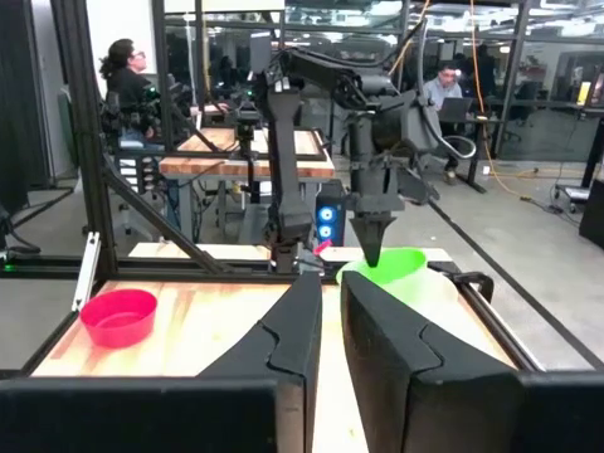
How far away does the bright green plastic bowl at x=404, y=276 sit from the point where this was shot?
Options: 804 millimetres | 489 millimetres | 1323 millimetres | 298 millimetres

804 millimetres

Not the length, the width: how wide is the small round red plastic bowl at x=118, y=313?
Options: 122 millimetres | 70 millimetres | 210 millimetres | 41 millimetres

122 millimetres

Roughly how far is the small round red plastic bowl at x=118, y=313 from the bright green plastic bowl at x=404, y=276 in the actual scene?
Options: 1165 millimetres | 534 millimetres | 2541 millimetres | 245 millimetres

534 millimetres

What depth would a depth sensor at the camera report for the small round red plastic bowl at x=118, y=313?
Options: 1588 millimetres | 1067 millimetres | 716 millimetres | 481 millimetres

716 millimetres

